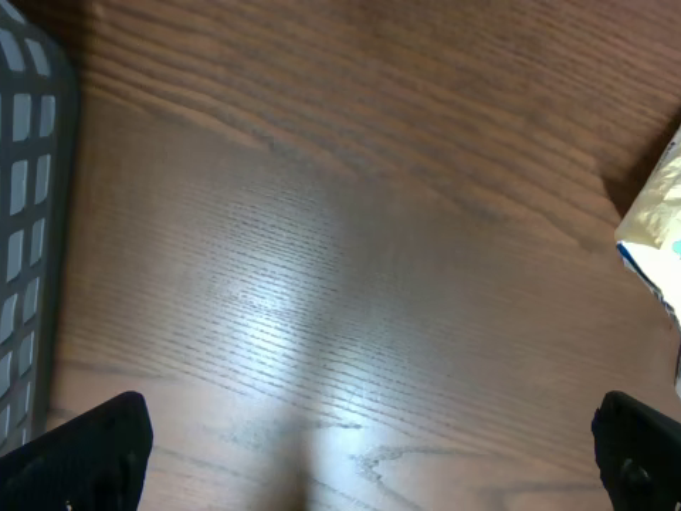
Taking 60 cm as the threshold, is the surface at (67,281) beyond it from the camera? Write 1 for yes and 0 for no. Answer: 0
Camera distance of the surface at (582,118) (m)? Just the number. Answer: 0.286
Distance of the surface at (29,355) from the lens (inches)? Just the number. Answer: 11.7
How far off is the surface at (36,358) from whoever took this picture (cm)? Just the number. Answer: 31.0
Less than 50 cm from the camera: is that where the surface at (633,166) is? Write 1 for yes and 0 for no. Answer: 1
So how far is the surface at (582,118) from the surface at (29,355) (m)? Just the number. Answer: 0.382
